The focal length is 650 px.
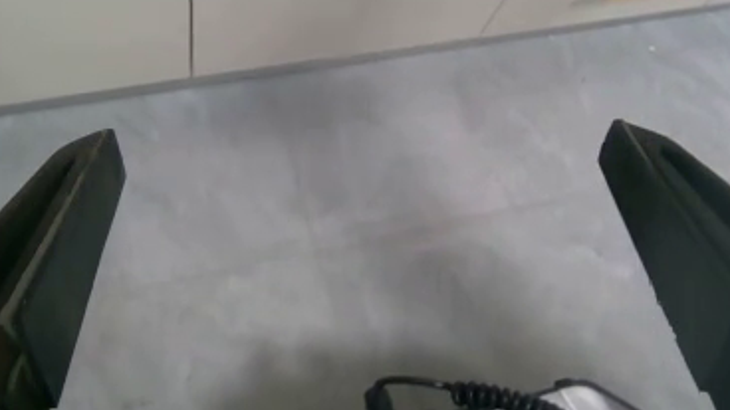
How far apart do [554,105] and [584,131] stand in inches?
2.50

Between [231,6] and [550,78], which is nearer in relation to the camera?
[231,6]

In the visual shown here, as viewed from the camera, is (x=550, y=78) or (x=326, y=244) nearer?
(x=326, y=244)

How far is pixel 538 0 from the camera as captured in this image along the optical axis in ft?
2.947

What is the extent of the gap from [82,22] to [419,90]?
0.544 meters

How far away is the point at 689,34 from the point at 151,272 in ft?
3.421

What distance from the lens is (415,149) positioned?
3.243 feet

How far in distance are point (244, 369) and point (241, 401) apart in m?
0.038

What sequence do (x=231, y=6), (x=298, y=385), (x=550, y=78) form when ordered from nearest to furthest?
(x=231, y=6)
(x=298, y=385)
(x=550, y=78)

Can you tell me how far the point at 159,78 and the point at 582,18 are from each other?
637mm

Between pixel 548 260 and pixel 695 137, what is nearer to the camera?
pixel 548 260

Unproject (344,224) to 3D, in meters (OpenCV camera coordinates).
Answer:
(-0.032, 0.027, 0.915)

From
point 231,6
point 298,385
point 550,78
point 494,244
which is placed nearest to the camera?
point 231,6

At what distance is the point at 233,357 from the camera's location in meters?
0.812

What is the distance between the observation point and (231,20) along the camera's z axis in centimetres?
72.3

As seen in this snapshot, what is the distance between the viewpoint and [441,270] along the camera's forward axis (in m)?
0.926

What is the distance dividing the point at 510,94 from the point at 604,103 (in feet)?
0.552

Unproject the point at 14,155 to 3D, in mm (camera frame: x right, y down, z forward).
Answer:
(-471, -67, 826)

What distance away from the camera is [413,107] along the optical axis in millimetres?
1016

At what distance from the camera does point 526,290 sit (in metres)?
0.947

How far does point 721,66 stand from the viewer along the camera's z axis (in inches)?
47.36

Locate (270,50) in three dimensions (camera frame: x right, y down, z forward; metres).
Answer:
(-0.122, -0.199, 0.809)

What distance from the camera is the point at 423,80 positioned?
3.408 feet
